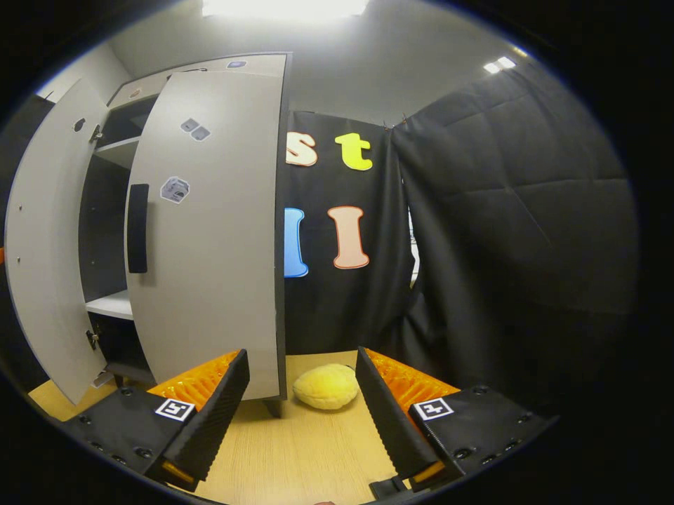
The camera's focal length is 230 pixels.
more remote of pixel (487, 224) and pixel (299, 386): pixel (487, 224)
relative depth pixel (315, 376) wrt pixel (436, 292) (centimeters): -20.6
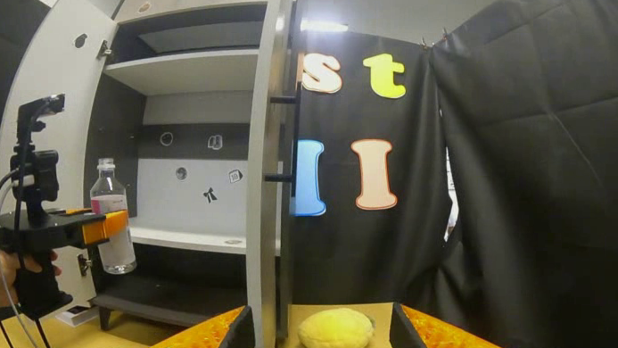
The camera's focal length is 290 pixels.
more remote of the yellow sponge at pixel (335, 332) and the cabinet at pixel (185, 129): cabinet
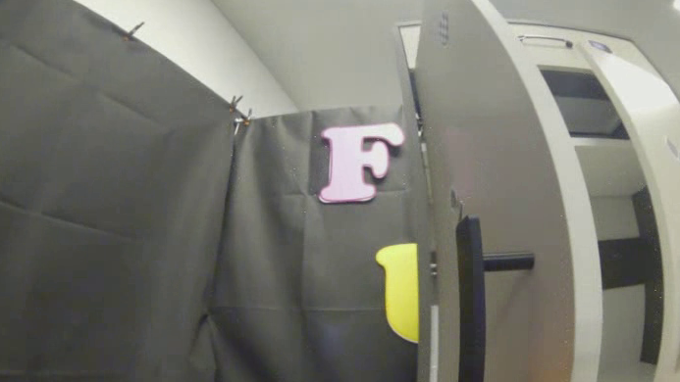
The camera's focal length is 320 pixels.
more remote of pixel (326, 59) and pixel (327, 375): pixel (326, 59)
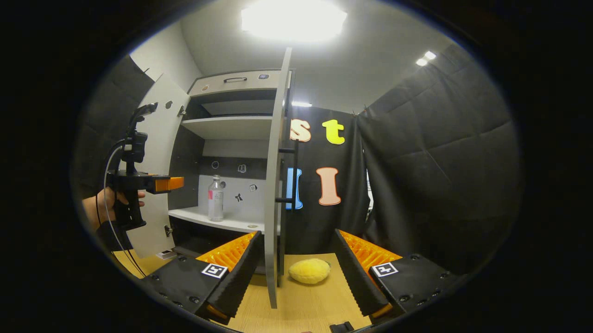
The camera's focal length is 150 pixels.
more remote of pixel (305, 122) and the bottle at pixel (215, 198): pixel (305, 122)
